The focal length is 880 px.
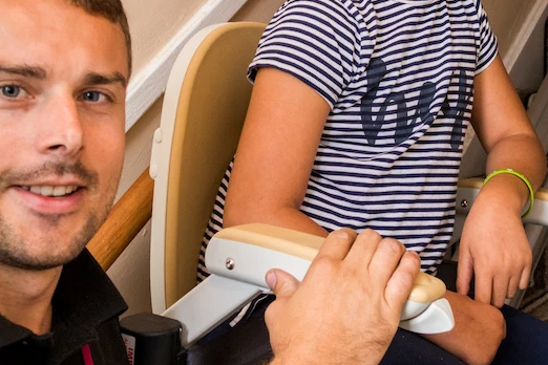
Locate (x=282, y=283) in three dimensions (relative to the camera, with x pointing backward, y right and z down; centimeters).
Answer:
(-93, 1, 11)

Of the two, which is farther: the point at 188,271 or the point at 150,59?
the point at 150,59

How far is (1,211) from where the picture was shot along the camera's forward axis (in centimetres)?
82

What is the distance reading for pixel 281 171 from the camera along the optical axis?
3.78 feet

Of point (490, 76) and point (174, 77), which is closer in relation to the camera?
point (174, 77)

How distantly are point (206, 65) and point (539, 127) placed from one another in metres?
1.00

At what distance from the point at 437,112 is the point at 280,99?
281mm

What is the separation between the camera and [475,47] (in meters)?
1.44

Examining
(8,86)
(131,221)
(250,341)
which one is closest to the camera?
(8,86)

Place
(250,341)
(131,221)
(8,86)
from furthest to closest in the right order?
(131,221) → (250,341) → (8,86)

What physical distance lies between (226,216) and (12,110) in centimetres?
40

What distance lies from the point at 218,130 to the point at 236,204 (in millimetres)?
177

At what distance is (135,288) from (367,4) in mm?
636

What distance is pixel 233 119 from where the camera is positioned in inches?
51.8

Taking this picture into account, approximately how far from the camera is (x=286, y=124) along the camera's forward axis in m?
1.17

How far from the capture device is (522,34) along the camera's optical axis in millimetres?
2470

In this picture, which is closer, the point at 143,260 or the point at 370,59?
the point at 370,59

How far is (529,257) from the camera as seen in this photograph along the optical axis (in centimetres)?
123

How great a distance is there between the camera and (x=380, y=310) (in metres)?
0.86

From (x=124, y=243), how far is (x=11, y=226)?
575mm

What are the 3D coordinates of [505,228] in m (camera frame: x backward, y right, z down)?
(-1.23, 0.33, 0.06)

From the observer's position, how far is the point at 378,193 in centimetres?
128

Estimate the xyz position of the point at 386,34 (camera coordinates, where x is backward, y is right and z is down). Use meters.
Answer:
(-1.30, 0.17, -0.22)
